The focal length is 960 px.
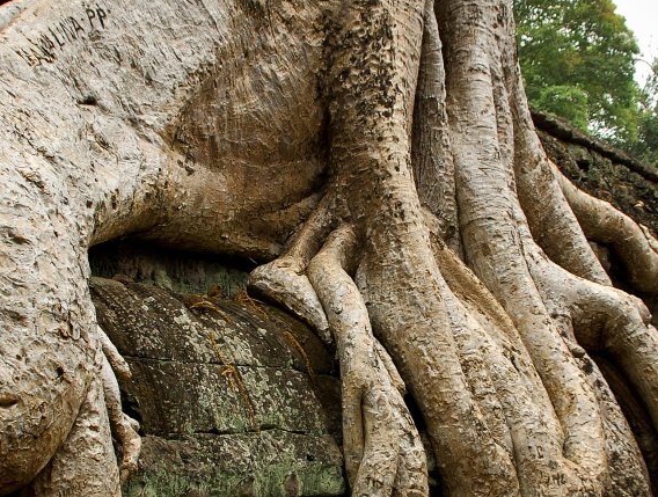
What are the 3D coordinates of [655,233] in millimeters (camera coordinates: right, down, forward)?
(2021, -88, 6160)

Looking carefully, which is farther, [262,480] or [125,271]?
[125,271]

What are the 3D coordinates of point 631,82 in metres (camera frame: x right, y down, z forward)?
(5.64, -3.08, 18.62)

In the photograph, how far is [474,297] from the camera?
313cm

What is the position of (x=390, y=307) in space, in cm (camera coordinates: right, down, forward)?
(18, 17, 283)

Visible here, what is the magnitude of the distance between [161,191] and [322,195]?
684mm

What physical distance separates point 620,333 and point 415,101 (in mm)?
1181

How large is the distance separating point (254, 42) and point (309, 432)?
1249 mm

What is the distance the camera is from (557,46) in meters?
16.7

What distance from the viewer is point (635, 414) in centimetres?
373

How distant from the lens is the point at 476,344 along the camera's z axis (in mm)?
2802

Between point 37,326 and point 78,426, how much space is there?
8.2 inches

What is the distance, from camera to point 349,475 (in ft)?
7.96

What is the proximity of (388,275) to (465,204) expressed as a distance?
72cm

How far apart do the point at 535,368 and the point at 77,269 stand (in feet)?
5.79

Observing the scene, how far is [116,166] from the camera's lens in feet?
7.79

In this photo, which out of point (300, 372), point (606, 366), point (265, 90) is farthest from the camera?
point (606, 366)

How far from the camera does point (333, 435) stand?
2.48 metres

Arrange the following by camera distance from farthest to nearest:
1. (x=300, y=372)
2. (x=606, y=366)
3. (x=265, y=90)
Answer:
(x=606, y=366) > (x=265, y=90) > (x=300, y=372)

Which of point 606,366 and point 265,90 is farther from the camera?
point 606,366

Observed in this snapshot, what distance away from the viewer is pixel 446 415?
2668mm

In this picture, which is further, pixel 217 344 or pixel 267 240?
pixel 267 240

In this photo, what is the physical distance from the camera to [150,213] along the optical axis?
259cm
